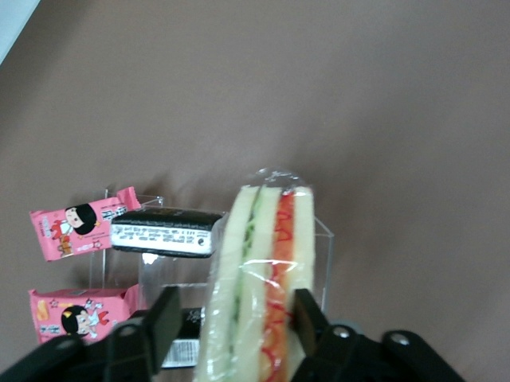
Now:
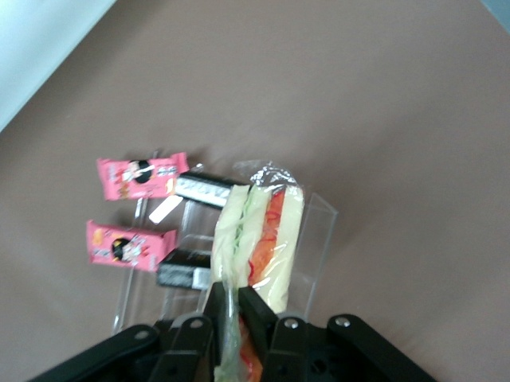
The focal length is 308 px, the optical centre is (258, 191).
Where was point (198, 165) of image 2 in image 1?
[156, 198]
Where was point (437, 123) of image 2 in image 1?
[437, 98]
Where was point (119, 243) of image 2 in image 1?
[69, 313]
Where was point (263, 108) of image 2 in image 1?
[225, 116]
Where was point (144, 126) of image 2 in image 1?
[87, 161]
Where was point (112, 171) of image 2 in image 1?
[46, 225]
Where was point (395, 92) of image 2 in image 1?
[380, 69]
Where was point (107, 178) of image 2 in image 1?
[43, 234]
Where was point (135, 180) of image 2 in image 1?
[76, 231]
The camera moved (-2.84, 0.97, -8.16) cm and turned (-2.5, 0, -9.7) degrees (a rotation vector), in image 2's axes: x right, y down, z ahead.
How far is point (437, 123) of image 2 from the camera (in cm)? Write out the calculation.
In image 1: (437, 98)
Lens distortion: small
Corrected for the turn = (437, 98) rotated by (2.5, 0, 9.7) degrees = (454, 115)
Disparity in x = 454 - 437 = 17 px
Pixels from centre = 454 - 258 = 196 px
Depth = (focal length * move right - pixels from centre * move ahead) / disparity = (308 * (-2.84) - 196 * (-8.16)) / 17 = (-874.72 - (-1599.36)) / 17 = 724.64 / 17 = 42.6 cm
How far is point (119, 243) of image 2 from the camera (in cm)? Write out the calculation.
In image 1: (69, 313)
Lens distortion: small
Corrected for the turn = (69, 313) rotated by (2.5, 0, 9.7) degrees = (55, 265)
Disparity in x = 55 - 119 = -64 px
Pixels from centre = 55 - 258 = -203 px
Depth = (focal length * move right - pixels from centre * move ahead) / disparity = (308 * (-2.84) - (-203) * (-8.16)) / (-64) = (-874.72 - 1656.48) / (-64) = -2531.2 / (-64) = 39.5 cm
